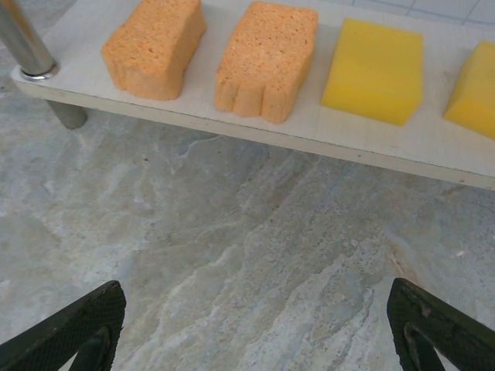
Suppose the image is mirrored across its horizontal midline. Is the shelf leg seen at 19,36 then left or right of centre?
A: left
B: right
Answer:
A
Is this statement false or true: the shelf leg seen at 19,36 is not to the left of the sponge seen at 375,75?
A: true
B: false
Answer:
B
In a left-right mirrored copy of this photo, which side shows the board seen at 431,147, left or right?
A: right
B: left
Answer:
B
